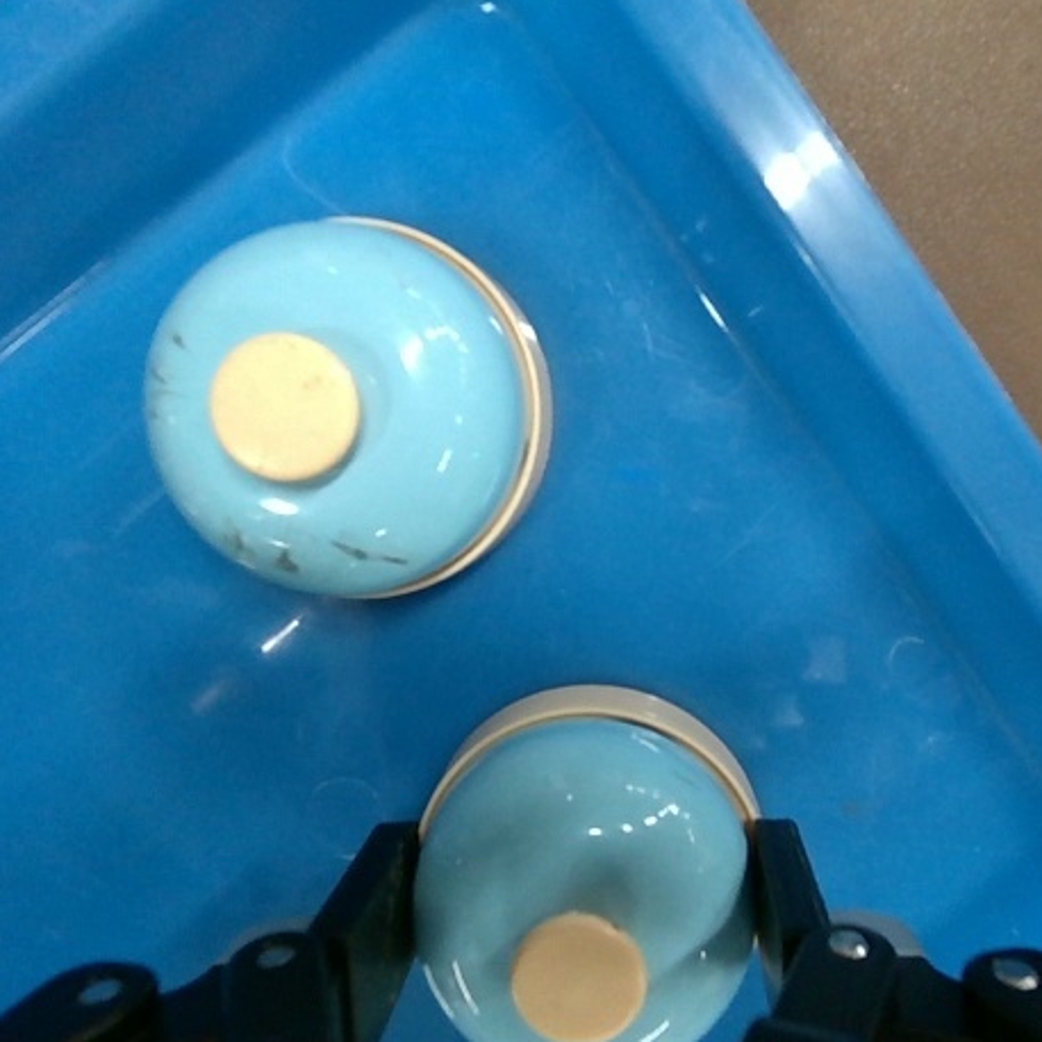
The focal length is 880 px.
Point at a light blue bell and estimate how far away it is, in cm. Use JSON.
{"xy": [581, 867], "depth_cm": 12.6}
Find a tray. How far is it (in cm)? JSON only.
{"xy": [1004, 604], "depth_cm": 13.7}
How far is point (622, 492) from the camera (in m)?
0.162
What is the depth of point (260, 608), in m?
0.166
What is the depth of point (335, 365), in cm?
11.8
